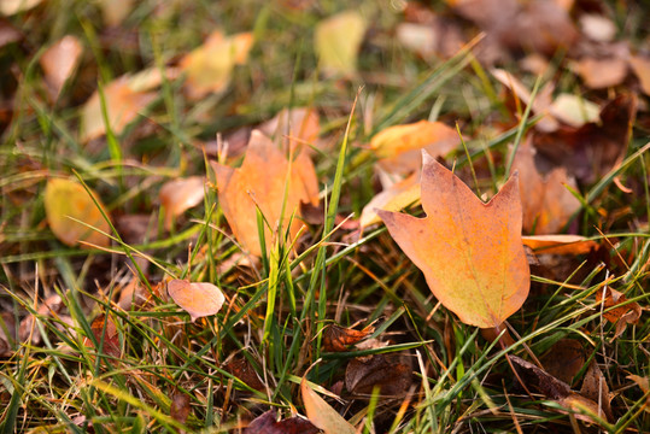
Question: Judging from the image, how far is the surface at 542,182 from the orange leaf lying flat at pixel 467,246?
Answer: 8.2 centimeters

Question: What's the range from the camera to the surface at 393,373?
Answer: 33.1 centimeters

Question: Compute the depth of the orange leaf lying flat at pixel 467,246 in camera coordinates.
Answer: 31.0 centimeters

Question: Looking at this photo, what's the depth of the surface at 142,347?
Answer: 33.2 centimeters

Question: what is distance of the surface at 542,182 to the camera
Answer: 37.3 centimeters

Question: Tell me the distance between the camera and the surface at 355,312.
Answer: 36.6 centimeters

